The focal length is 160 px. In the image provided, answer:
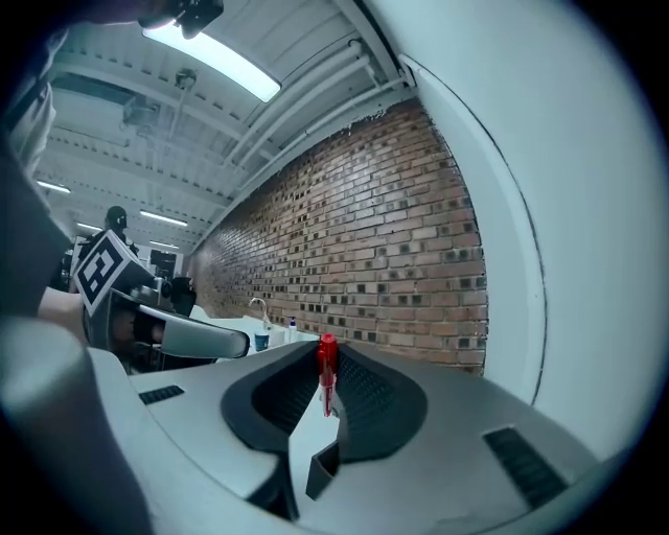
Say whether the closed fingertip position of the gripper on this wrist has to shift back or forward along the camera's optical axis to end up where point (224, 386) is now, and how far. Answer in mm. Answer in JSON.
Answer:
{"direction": "back", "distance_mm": 60}

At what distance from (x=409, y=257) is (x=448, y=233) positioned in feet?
0.693

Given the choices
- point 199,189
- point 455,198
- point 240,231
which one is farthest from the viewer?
point 199,189

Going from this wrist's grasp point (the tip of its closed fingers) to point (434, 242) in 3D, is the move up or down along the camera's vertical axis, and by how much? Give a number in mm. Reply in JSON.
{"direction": "up", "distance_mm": 159}

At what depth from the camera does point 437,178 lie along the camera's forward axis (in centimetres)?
65.6

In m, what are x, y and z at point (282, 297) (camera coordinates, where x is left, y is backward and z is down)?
(0.396, -1.169, 0.237)

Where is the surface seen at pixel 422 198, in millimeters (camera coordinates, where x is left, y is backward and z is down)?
(-441, -693, -342)

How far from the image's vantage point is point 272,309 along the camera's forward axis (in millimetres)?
1224

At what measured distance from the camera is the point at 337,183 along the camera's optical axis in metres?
1.037

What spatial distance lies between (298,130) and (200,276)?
12.917 feet

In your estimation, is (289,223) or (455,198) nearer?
(455,198)

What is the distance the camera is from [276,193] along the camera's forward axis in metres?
1.516

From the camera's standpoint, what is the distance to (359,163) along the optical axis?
95.5 centimetres

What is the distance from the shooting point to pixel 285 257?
1.221m

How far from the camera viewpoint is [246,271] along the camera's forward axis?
5.299ft

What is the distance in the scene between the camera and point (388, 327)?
0.696 m

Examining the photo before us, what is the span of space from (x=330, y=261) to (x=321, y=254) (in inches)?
3.75

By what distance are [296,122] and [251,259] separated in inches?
65.01

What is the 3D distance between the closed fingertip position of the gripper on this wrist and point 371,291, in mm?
703

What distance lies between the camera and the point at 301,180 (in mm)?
1299

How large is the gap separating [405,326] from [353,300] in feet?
0.951

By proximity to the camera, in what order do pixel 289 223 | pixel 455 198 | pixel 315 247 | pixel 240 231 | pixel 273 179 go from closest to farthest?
pixel 455 198
pixel 315 247
pixel 289 223
pixel 273 179
pixel 240 231

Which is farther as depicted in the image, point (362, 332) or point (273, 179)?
point (273, 179)

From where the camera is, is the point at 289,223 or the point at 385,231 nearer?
the point at 385,231

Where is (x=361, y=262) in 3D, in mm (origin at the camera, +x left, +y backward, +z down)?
(-144, -838, -20)

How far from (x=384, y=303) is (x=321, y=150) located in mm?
1354

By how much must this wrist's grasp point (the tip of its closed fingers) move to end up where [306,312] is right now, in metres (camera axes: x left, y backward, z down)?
(0.173, -0.895, 0.251)
